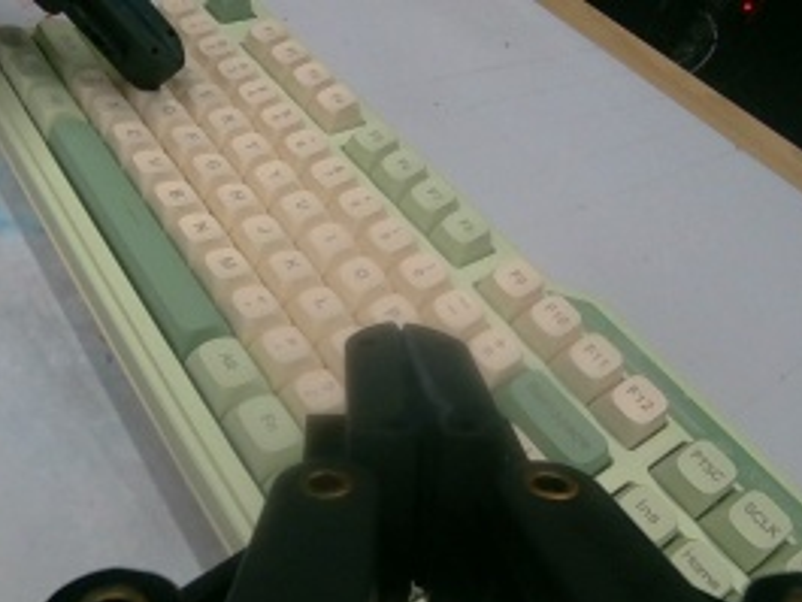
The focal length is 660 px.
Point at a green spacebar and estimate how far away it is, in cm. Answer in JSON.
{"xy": [180, 307], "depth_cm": 20.3}
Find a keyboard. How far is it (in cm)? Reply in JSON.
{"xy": [261, 228], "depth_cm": 22.8}
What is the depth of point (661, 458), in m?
0.201
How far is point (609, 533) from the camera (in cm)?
6.5
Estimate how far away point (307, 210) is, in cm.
23.7
